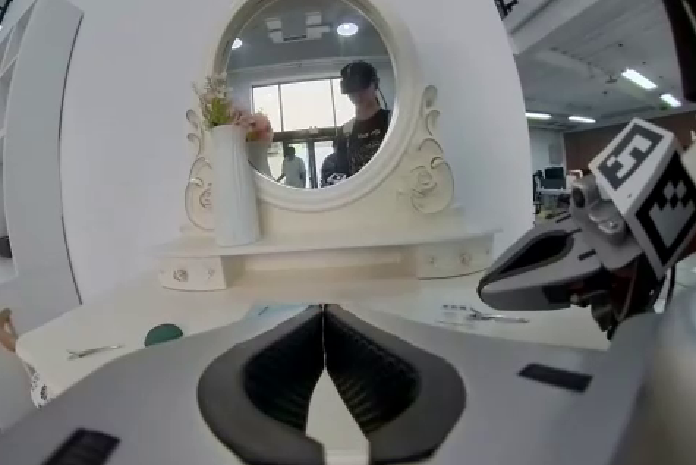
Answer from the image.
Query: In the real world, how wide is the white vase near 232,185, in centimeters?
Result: Maybe 8.2 centimeters.
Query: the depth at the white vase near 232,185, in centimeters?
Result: Somewhere near 41.2 centimeters.
